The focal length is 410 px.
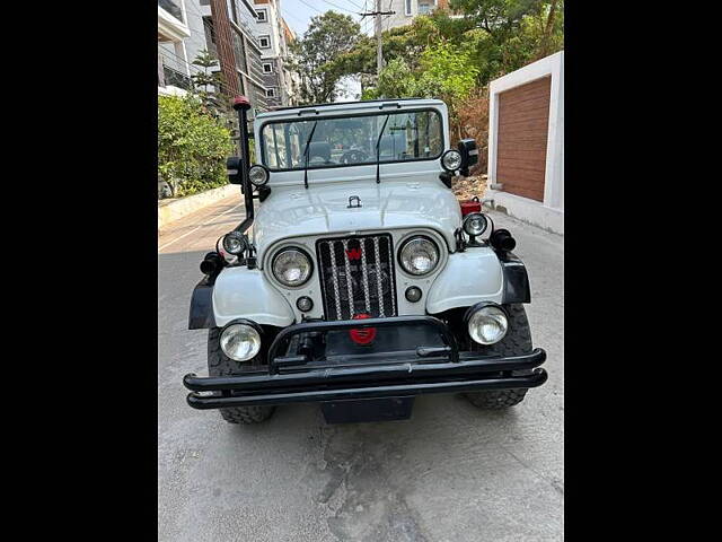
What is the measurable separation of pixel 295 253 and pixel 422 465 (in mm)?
1369

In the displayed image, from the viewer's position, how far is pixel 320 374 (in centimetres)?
190

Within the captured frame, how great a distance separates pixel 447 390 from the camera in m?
1.90

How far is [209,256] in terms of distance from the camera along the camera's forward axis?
2.56m

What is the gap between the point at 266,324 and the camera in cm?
216

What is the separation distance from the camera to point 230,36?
2912 cm

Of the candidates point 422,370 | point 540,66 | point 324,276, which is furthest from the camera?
point 540,66

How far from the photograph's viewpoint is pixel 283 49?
51.8 meters

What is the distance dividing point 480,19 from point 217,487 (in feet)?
57.7

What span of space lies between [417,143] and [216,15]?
27365 mm

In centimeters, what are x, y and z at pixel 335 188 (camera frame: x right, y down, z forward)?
(-19, -62, 306)

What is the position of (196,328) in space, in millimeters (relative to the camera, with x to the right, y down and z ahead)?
(-892, 310, 2240)

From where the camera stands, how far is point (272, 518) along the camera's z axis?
205 centimetres

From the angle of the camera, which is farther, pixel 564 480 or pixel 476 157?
pixel 476 157

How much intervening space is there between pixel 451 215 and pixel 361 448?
151cm

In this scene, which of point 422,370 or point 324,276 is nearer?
point 422,370

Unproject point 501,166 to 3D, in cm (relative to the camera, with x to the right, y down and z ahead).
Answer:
(339, -252, 995)

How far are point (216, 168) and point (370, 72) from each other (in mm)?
16920

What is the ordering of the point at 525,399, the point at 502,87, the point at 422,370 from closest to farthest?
the point at 422,370, the point at 525,399, the point at 502,87

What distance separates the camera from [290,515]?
2.06 m

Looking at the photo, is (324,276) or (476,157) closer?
(324,276)

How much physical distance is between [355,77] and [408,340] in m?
32.1

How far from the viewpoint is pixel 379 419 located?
2033mm
